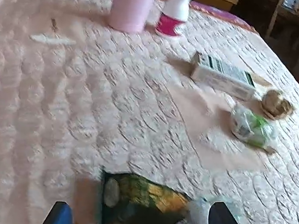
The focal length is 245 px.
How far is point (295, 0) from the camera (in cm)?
111.1
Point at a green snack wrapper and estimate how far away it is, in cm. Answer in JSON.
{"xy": [138, 202], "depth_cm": 18.2}
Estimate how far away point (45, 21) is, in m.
0.367
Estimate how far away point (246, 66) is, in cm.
45.9
